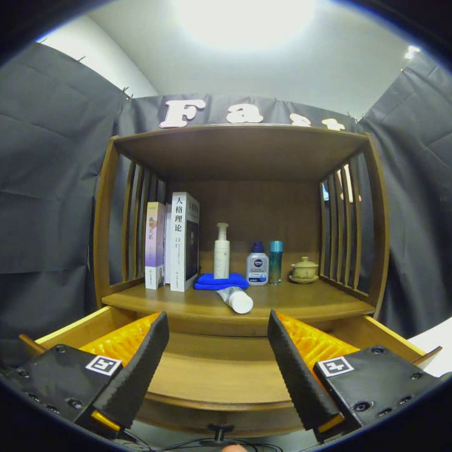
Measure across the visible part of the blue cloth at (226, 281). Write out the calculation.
True span ≈ 12.8 cm
Edge pixels: (196, 282), (246, 281)
Span in the image = √((246 - 196)² + (282 - 281)²) = 50 px
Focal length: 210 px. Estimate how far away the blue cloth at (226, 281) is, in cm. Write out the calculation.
Distance from the camera = focal length × true span / span in the image = 210 × 12.8 / 50 = 53.8 cm
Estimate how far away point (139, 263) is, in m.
0.505
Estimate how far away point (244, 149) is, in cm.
44.0
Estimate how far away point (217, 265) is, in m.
0.558
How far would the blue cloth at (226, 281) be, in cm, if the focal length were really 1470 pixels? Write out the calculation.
Distance from the camera = focal length × true span / span in the image = 1470 × 12.8 / 50 = 376.3 cm
